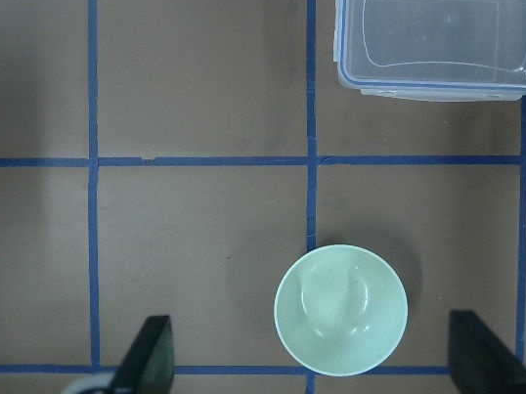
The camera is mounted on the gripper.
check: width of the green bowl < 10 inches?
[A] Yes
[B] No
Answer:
[A] Yes
